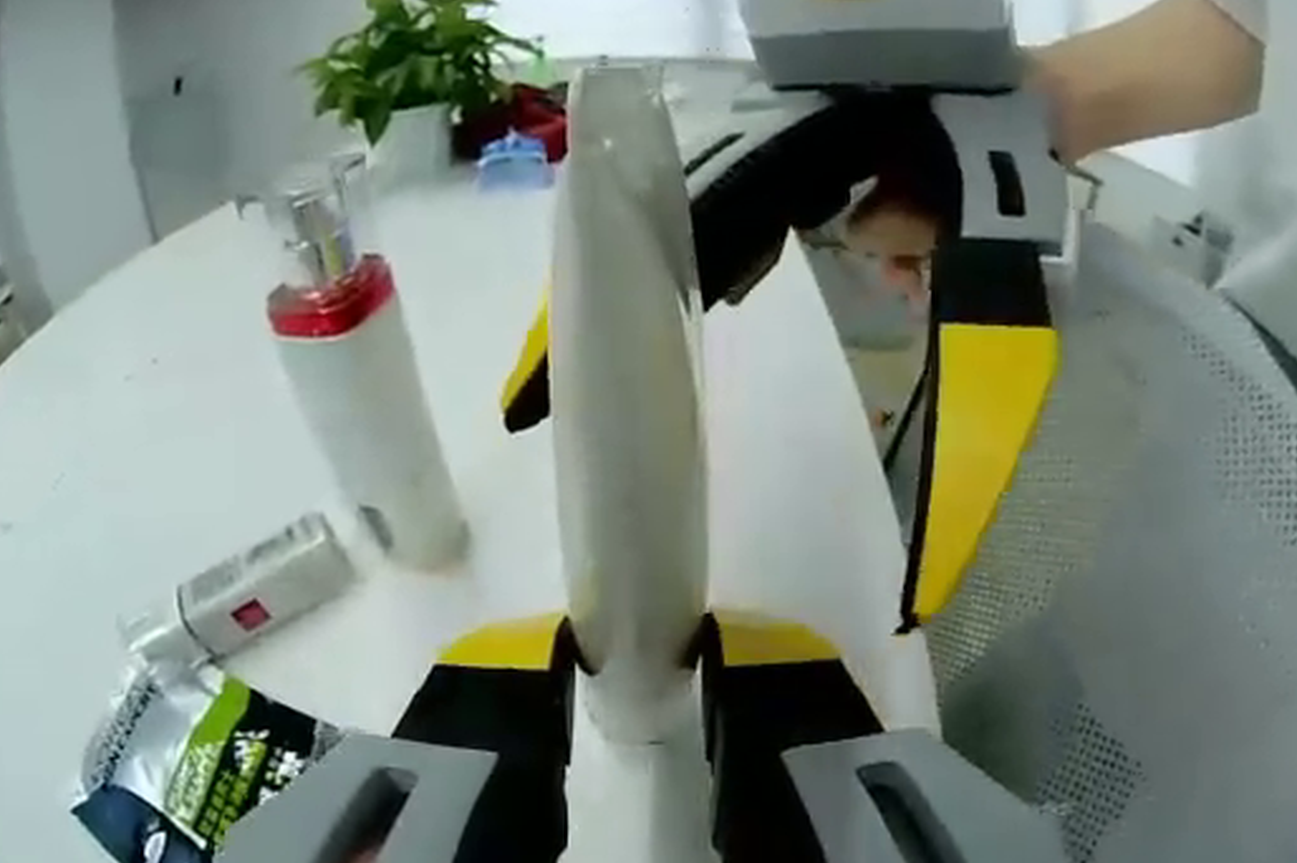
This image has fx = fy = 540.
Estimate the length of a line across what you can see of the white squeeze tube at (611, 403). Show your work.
Real size ≈ 2.1 cm
Edges: (555, 405), (701, 401)
Apparent size = √((701 − 555)² + (405 − 401)²) = 146 px
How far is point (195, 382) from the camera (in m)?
0.338
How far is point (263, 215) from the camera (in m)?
0.116
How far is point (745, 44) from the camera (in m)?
1.757
